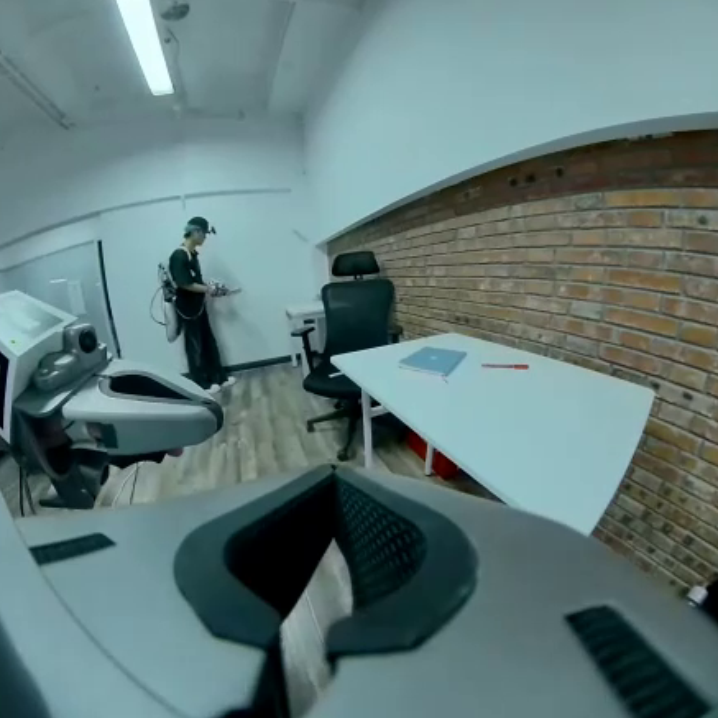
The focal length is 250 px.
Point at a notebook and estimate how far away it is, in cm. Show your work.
Position in the image: (432, 360)
Edges: (407, 357), (457, 365)
Span in pixels = √((457 - 407)² + (365 - 357)²) = 51 px
Actual span ≈ 15.6 cm
Distance = focal length × actual span / span in pixels = 250 × 15.6 / 51 = 76.5 cm
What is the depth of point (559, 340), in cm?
71.4
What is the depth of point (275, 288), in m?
2.894
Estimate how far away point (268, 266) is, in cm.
281.6
